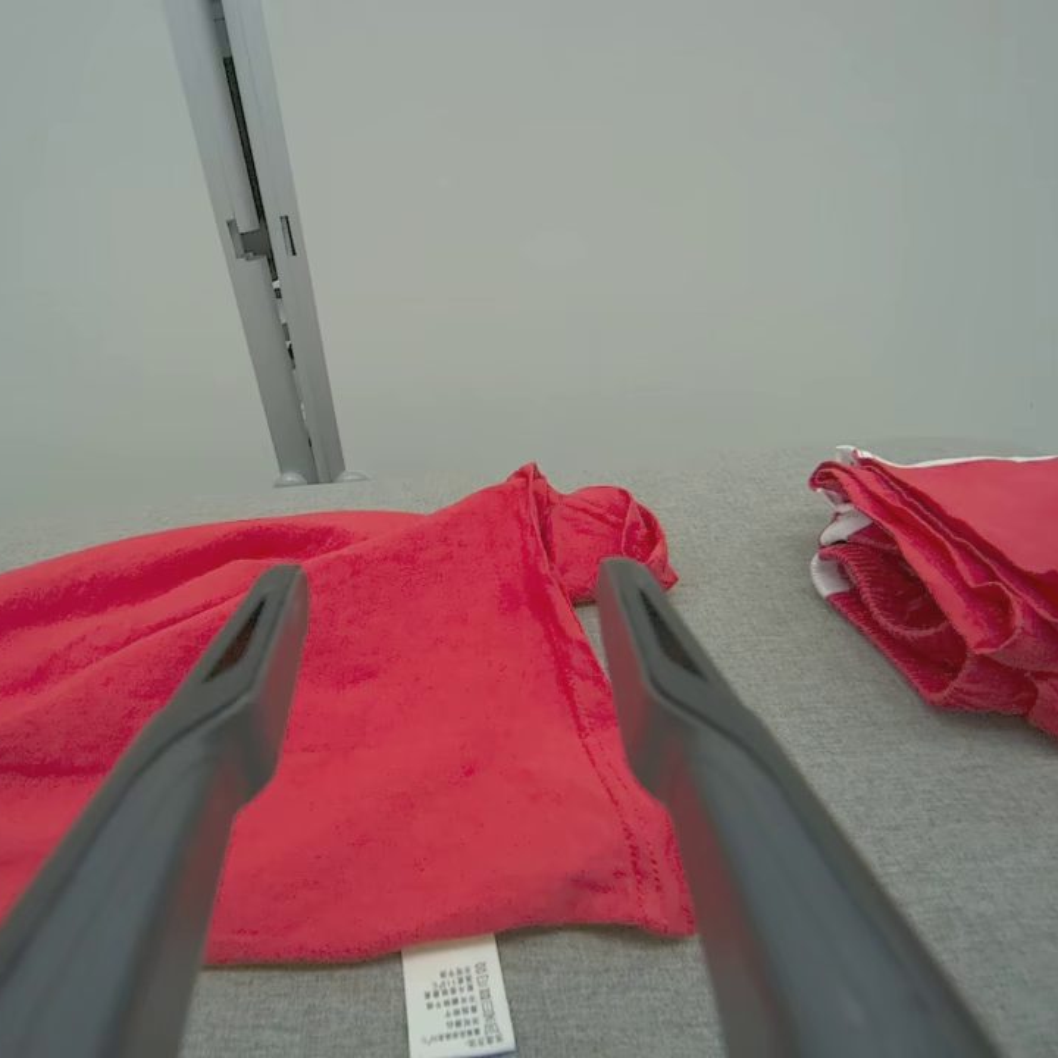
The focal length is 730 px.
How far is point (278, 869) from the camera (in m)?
0.206
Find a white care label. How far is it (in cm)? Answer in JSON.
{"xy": [454, 974], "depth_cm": 18.8}
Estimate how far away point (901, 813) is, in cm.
21.4
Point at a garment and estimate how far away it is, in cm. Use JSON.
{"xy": [1002, 567], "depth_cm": 22.5}
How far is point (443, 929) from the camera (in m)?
0.190
